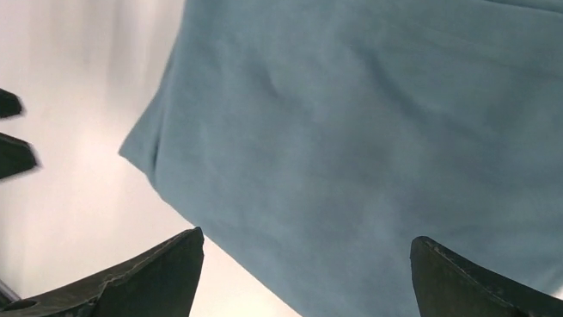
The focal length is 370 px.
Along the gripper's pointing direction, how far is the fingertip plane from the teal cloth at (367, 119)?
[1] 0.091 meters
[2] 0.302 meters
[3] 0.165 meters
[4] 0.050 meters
1
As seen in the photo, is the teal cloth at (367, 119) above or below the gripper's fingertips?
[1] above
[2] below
1
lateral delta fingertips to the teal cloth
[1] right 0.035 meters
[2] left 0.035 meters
1
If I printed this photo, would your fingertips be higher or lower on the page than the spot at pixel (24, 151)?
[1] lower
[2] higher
1
